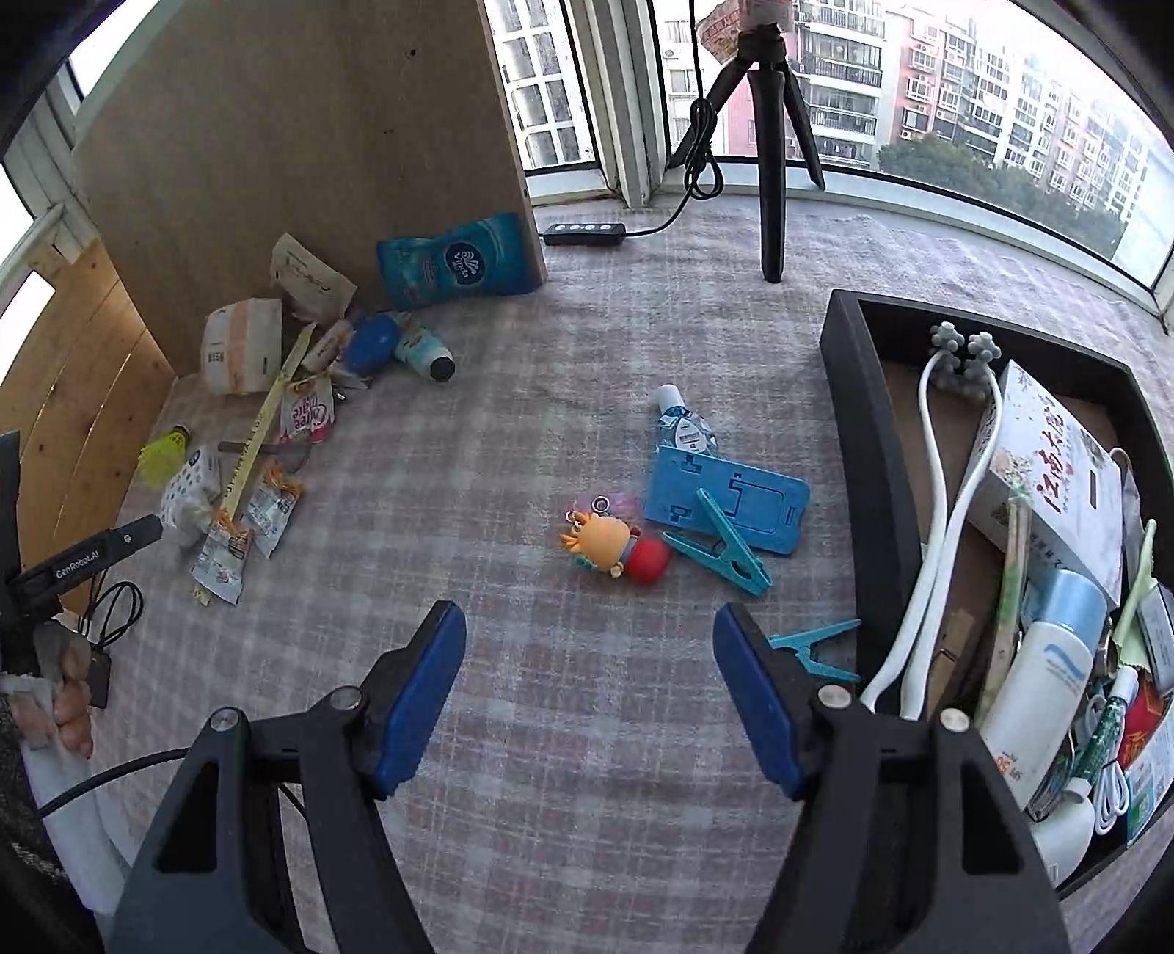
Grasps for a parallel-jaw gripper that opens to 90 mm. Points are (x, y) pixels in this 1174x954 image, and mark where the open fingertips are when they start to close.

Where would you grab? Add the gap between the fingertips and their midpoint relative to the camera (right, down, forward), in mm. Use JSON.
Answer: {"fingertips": [[707, 615], [753, 454]], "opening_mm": 86, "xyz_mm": [69, 19, 207]}

